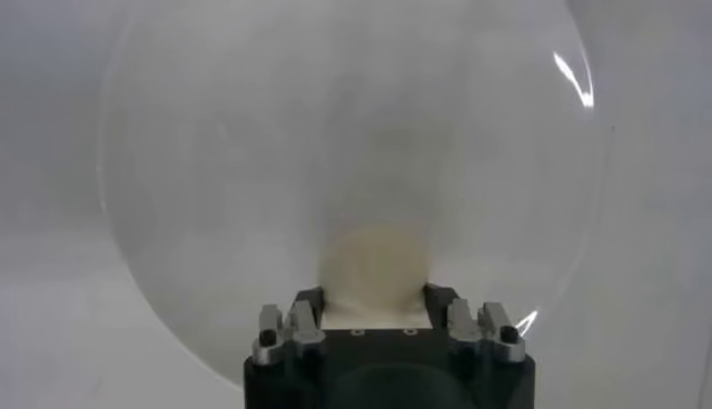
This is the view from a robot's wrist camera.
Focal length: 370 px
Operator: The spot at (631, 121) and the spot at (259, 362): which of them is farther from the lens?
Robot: The spot at (631, 121).
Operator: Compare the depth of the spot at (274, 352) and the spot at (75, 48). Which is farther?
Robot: The spot at (75, 48).
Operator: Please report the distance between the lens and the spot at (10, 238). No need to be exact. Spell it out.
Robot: Twenty centimetres.
